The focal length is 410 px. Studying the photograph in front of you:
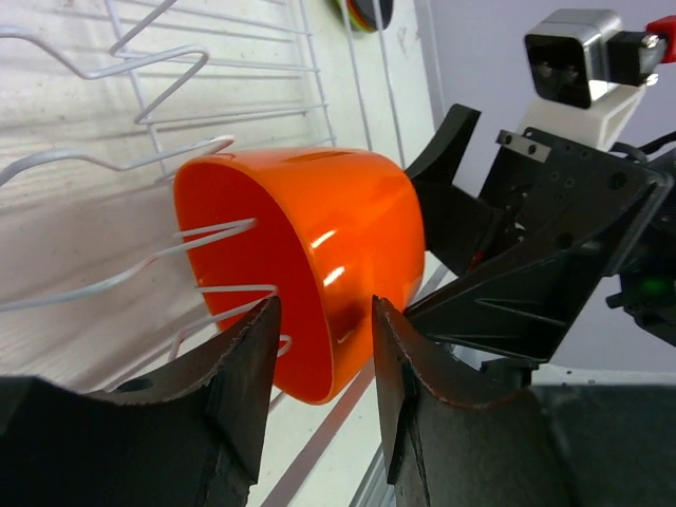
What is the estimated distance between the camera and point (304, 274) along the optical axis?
0.222 metres

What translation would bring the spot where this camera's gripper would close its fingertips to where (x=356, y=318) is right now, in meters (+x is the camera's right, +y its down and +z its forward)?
(0.012, -0.002, 0.005)

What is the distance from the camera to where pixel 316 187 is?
152 mm

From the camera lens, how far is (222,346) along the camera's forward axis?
0.098 m

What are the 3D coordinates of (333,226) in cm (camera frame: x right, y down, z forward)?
(-0.4, -1.1, 14.6)

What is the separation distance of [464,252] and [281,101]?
0.194 meters

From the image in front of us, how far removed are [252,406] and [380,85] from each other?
1.602 feet

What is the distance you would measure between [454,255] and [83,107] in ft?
0.742

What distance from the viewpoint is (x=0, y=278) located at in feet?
0.561

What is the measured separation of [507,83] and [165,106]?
0.606 metres

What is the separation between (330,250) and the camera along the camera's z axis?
0.142 metres

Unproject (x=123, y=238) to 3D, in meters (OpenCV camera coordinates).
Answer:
(-0.118, -0.010, 0.218)

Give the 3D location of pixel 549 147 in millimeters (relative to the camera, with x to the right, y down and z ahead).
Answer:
(113, -60, 225)

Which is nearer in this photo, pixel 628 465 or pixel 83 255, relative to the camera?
pixel 628 465

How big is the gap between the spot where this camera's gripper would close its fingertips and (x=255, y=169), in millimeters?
62

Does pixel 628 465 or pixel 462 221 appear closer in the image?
pixel 628 465

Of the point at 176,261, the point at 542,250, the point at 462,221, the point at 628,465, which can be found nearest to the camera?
the point at 628,465

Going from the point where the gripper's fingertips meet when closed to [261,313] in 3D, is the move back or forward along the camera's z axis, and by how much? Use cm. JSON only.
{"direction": "back", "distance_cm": 2.3}

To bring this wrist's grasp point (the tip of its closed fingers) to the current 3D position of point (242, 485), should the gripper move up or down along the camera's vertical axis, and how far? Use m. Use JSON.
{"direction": "down", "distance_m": 0.029}

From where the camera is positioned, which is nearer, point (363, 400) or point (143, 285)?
point (143, 285)

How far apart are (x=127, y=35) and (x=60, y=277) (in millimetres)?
131

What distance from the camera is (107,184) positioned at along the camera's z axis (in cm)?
21.1

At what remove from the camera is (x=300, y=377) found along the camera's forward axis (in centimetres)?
19.1

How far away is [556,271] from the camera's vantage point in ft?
0.628

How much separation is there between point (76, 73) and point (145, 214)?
76mm

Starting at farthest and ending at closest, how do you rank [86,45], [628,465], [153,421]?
[86,45]
[153,421]
[628,465]

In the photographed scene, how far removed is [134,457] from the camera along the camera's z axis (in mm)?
54
